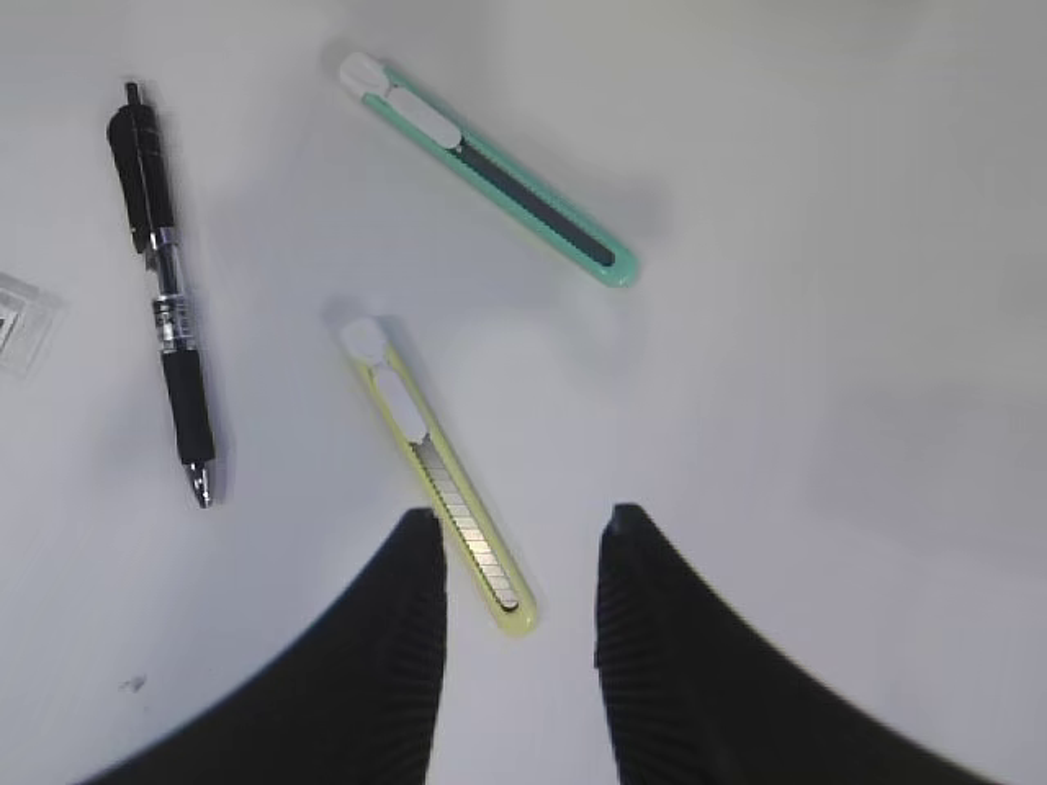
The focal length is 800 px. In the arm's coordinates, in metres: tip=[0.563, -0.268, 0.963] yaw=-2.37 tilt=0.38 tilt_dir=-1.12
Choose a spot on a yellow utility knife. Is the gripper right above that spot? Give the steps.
Yellow utility knife: pixel (422, 442)
Where the gripper would land: (448, 400)
Offset right in the picture ≈ -0.010 m
Offset up in the picture ≈ -0.014 m
Picture right, in the arm's axes = (cos(yaw), sin(yaw)) = (cos(-2.37), sin(-2.37)) = (-0.717, -0.697)
Picture up, in the arm's axes = (-sin(yaw), cos(yaw)) = (0.697, -0.717)
Move = offset right * picture right + offset up * picture up = -0.010 * (-0.717, -0.697) + (-0.014) * (0.697, -0.717) = (-0.003, 0.017) m
Target = tip + move = (0.563, -0.268) + (-0.003, 0.017) = (0.560, -0.251) m
Length of the move = sqrt((-0.003)^2 + 0.017^2) = 0.017 m
Lined up (within 0.02 m)? 0.017 < 0.02, so yes
